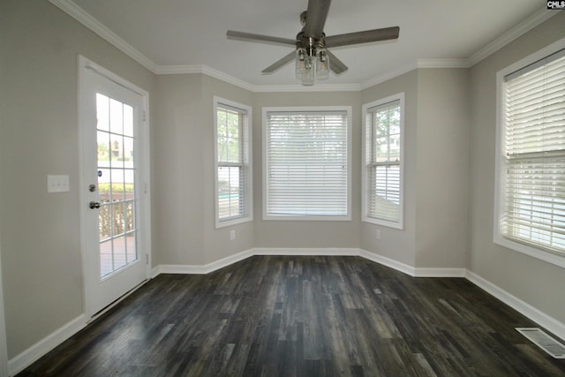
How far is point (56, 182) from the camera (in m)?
2.029
